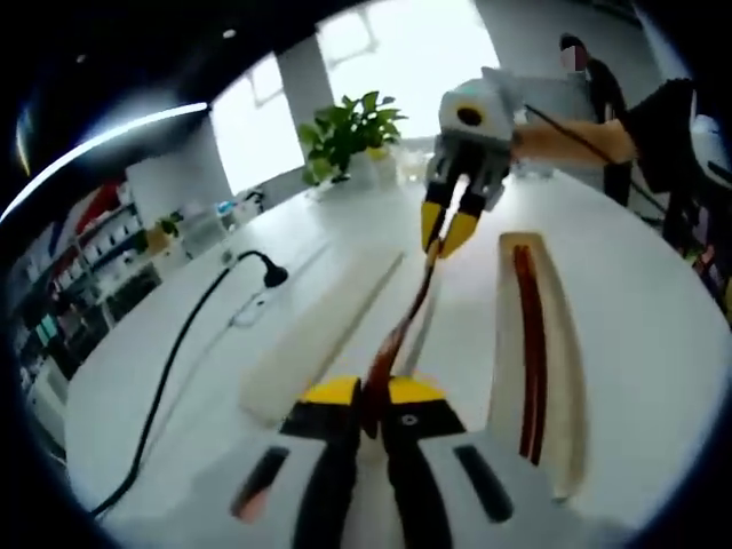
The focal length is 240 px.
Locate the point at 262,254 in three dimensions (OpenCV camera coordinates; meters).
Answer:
(-0.144, -0.022, 0.288)

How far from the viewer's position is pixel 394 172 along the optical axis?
0.747m

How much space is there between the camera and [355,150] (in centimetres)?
76.8

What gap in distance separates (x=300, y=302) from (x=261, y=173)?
138.01 inches

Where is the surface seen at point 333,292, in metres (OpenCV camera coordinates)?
(-0.042, 0.022, 0.254)

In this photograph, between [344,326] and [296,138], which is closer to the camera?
[344,326]

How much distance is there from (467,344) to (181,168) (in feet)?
18.067

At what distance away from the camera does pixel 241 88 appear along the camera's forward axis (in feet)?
7.602

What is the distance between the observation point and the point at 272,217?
0.783 metres

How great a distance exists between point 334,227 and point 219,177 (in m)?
4.135

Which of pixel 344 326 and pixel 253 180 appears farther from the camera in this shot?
pixel 253 180

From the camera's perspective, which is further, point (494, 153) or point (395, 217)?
point (395, 217)

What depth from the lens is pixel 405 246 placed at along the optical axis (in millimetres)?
310

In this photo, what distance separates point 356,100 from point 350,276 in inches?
30.42

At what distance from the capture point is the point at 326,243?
15.67 inches

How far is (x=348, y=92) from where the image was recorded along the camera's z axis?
204.7 centimetres

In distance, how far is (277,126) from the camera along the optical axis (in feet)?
8.310
